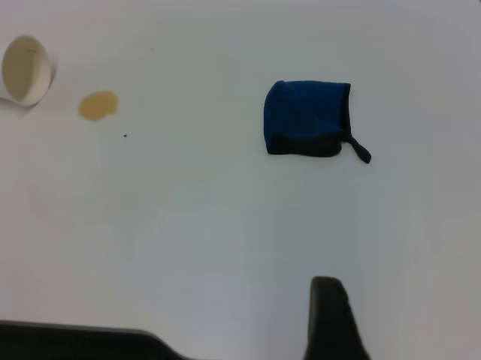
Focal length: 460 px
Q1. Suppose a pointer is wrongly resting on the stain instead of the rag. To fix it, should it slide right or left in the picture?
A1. right

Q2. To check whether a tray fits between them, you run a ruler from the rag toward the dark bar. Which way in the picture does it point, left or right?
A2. left

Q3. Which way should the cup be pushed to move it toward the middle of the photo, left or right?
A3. right

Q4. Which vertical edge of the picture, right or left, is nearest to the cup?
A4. left

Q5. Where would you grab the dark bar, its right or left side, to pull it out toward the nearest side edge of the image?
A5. left

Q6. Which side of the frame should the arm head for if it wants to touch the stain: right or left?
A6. left

